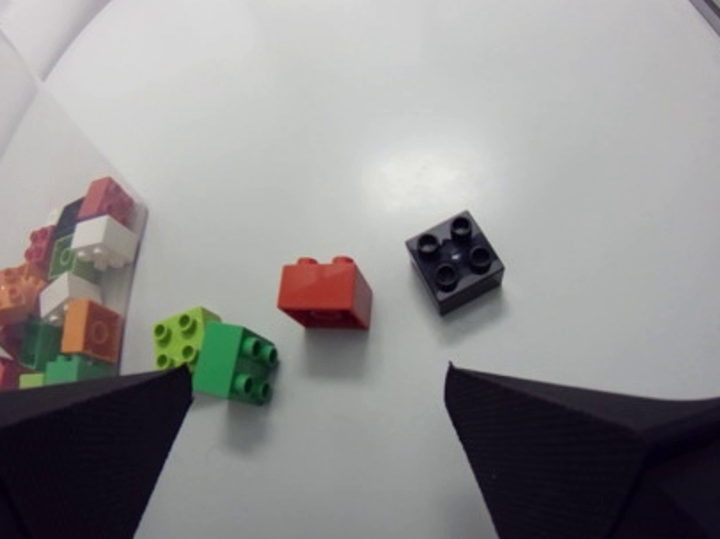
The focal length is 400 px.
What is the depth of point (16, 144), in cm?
15.0
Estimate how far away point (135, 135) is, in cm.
30.9
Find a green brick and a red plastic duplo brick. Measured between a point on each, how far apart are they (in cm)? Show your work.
Green brick: pixel (236, 355), depth ≈ 16.1 cm
Red plastic duplo brick: pixel (323, 288), depth ≈ 15.9 cm
Gap in the image plane ≈ 4.5 cm
Depth gap = 16.1 − 15.9 = 0.2 cm
Total distance = √(gap in the image plane² + depth gap²) = √(4.5² + 0.2²) = 4.5 cm
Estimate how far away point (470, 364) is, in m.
0.157
